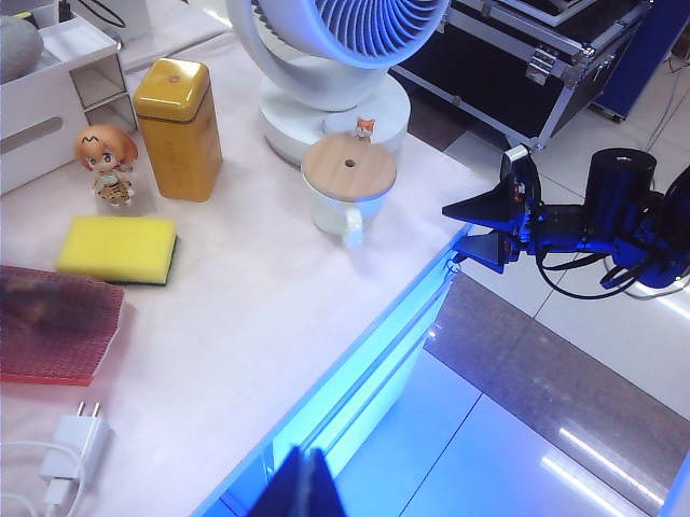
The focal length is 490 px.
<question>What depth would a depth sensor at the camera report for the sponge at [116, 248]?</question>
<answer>About 497 millimetres.</answer>
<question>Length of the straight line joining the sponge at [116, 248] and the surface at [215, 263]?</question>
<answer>About 97 millimetres.</answer>
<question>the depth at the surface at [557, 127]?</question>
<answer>About 1701 millimetres.</answer>
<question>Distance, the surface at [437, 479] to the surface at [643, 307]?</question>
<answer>About 873 millimetres.</answer>
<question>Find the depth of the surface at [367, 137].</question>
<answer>About 565 millimetres.</answer>
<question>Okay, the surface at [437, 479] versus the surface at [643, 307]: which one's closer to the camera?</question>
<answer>The surface at [437, 479].</answer>
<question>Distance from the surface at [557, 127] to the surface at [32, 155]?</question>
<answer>About 1601 millimetres.</answer>
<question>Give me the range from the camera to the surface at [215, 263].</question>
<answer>About 536 millimetres.</answer>
